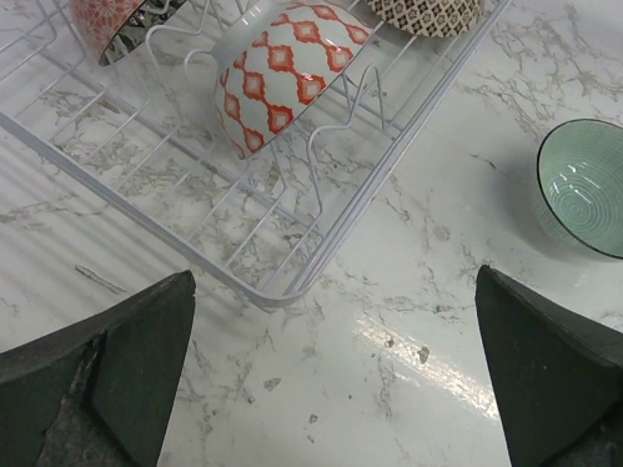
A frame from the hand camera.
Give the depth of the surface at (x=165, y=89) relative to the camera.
Approximately 38.2 centimeters.
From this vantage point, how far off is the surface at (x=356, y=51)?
Maybe 26.4 centimeters.
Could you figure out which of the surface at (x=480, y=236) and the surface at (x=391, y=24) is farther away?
The surface at (x=391, y=24) is farther.
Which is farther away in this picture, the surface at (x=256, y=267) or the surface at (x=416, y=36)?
That would be the surface at (x=416, y=36).
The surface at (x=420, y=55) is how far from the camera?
43.4 centimeters, roughly.
